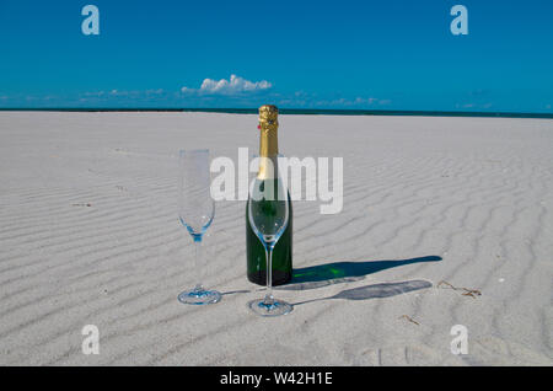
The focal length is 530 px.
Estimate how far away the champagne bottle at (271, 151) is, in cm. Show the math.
Endpoints: (265, 104), (264, 285)
True span ≈ 30.5 cm
Span in pixels = sqrt((265 - 264)^2 + (285 - 104)^2) = 181 px
Distance = focal length * true span / span in pixels = 530 * 30.5 / 181 = 89.3 cm
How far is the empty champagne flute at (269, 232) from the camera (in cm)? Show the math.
Endpoints: (266, 157), (270, 315)
True span ≈ 22.8 cm
Span in pixels = sqrt((270 - 266)^2 + (315 - 157)^2) = 158 px
Distance = focal length * true span / span in pixels = 530 * 22.8 / 158 = 76.5 cm
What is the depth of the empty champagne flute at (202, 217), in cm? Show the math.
Endpoints: (199, 149), (199, 304)
True span ≈ 22.7 cm
Span in pixels = 304 - 149 = 155 px
Distance = focal length * true span / span in pixels = 530 * 22.7 / 155 = 77.6 cm
